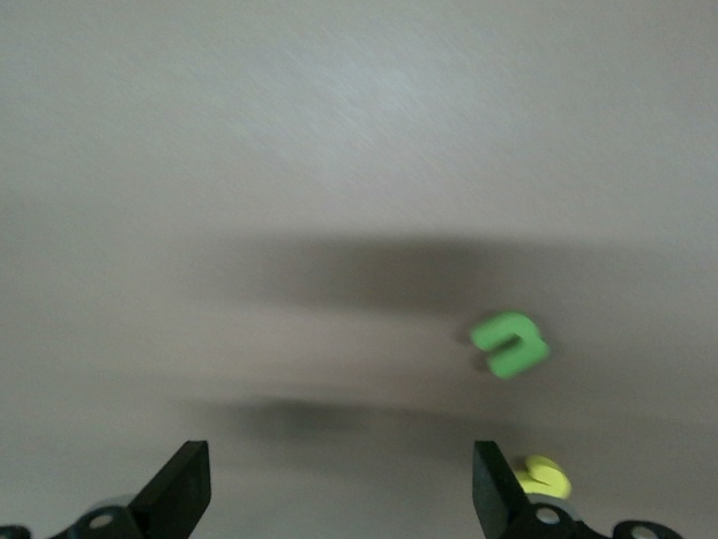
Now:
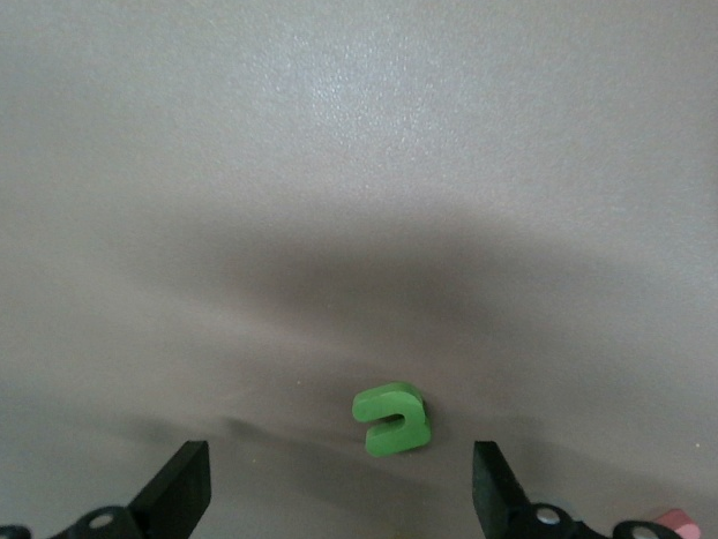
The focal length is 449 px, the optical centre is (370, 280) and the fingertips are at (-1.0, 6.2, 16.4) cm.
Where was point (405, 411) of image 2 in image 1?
[521, 331]
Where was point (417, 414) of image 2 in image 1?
[532, 332]
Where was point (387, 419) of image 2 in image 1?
[505, 343]
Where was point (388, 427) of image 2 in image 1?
[508, 350]
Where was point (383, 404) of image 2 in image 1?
[500, 329]
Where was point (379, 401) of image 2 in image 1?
[495, 327]
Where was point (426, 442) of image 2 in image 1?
[547, 356]
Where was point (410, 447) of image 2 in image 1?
[533, 362]
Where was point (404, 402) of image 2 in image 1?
[518, 323]
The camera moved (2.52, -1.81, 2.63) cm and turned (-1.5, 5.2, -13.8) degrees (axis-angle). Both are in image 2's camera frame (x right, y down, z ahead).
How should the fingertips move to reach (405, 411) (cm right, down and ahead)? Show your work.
Same point in image 1: (521, 331)
Lens distortion: small
Without the rotation = (521, 331) rotated by (1.5, -5.2, 13.8) degrees = (462, 347)
Disparity in y = 347 - 411 = -64 px
Pixels from centre = 347 - 280 = 67 px
Depth = (focal length · move down - pixels from centre · move ahead) / disparity = (449 · (-1.81) - 67 · 2.63) / (-64) = (-812.69 - 176.21) / (-64) = -988.9 / (-64) = 15.5 cm
Right of the camera = (x - centre x) · depth / focal length = (405 - 370) · 15.5 / 449 = 1.2 cm
Down from the camera = (y - centre y) · depth / focal length = (411 - 280) · 15.5 / 449 = 4.5 cm
Offset = (right, down, depth) - fingertips = (1.2, 4.5, 15.5) - (-1.0, 6.2, 16.4) = (2.2, -1.7, -0.9) cm
Between the fingers? maybe
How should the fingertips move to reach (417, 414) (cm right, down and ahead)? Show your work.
Same point in image 1: (532, 332)
Lens distortion: small
Without the rotation = (532, 332) rotated by (1.5, -5.2, 13.8) degrees = (472, 350)
Disparity in y = 350 - 414 = -64 px
Pixels from centre = 350 - 280 = 70 px
Depth = (focal length · move down - pixels from centre · move ahead) / disparity = (449 · (-1.81) - 70 · 2.63) / (-64) = (-812.69 - 184.1) / (-64) = -996.79 / (-64) = 15.6 cm
Right of the camera = (x - centre x) · depth / focal length = (417 - 370) · 15.6 / 449 = 1.6 cm
Down from the camera = (y - centre y) · depth / focal length = (414 - 280) · 15.6 / 449 = 4.7 cm
Offset = (right, down, depth) - fingertips = (1.6, 4.7, 15.6) - (-1.0, 6.2, 16.4) = (2.6, -1.5, -0.8) cm
Between the fingers? maybe
